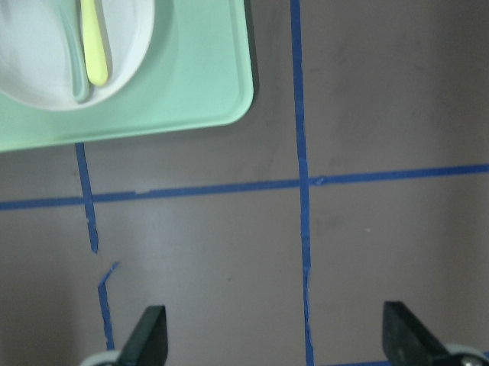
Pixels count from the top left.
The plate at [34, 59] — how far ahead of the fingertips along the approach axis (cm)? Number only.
22.2
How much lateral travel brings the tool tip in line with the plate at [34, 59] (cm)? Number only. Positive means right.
-23.3
